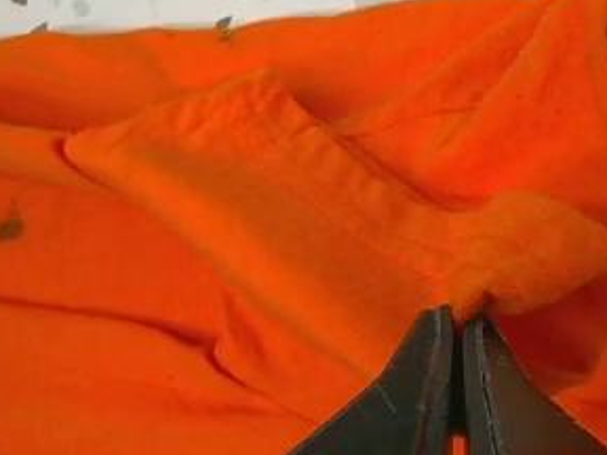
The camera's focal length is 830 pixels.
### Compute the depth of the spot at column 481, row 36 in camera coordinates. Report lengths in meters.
0.249 m.

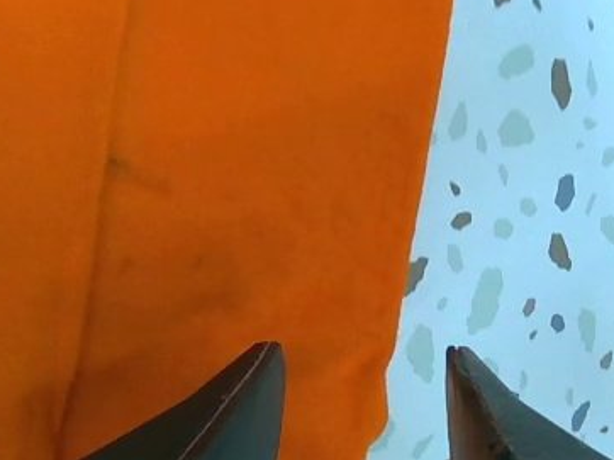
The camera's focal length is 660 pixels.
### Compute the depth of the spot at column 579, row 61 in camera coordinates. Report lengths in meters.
0.271 m.

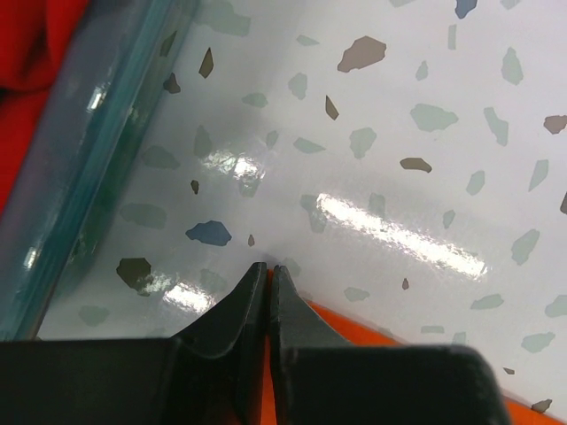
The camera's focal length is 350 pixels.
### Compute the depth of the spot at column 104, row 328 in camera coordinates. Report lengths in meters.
0.157 m.

